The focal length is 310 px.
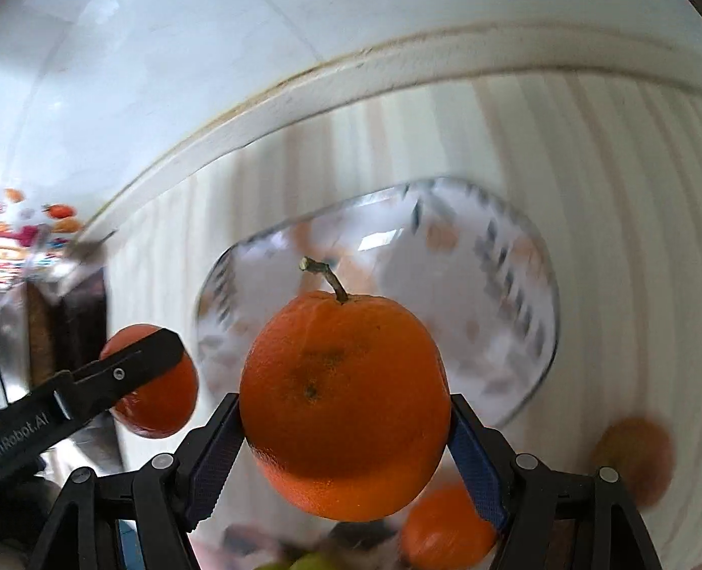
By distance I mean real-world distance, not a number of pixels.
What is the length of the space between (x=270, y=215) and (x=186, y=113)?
13.9cm

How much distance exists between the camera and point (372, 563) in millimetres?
185

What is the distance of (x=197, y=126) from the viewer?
26.0 centimetres

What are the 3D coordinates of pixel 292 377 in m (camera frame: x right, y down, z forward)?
(-0.016, 0.026, 0.084)

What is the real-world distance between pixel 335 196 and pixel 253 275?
3.55 inches

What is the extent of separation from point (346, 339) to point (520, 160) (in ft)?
0.610

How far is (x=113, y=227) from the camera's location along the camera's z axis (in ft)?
1.319

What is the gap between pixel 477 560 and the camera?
4.80 inches

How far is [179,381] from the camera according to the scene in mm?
130

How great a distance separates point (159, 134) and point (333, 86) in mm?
184

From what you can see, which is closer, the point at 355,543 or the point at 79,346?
the point at 355,543

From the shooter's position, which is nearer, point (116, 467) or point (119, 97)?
point (119, 97)

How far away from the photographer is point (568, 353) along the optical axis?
6.25 inches

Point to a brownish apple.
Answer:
(639,458)

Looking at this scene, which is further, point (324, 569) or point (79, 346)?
point (79, 346)

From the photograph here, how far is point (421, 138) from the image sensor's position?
0.216 m

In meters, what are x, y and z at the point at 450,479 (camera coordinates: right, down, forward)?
(0.069, 0.130, 0.175)

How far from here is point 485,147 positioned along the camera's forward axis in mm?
195

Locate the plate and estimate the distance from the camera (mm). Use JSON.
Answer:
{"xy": [497, 286], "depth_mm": 176}
